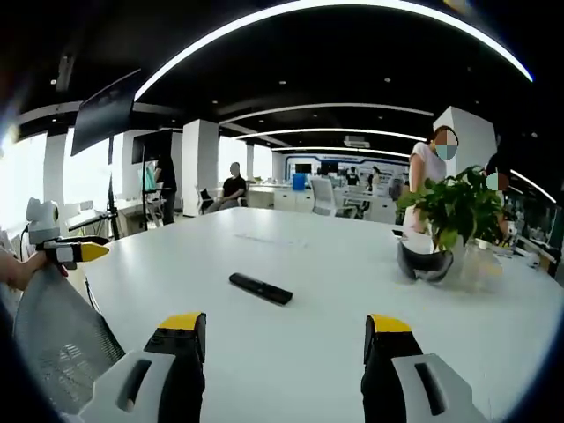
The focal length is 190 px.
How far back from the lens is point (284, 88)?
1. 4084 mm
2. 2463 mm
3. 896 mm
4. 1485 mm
2
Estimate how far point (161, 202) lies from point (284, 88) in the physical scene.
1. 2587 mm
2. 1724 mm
1
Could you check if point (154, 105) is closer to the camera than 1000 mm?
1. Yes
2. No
2
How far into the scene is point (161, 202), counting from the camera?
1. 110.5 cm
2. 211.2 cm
2
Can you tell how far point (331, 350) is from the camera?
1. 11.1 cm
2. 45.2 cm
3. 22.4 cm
3
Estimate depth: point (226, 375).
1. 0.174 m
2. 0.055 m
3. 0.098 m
1
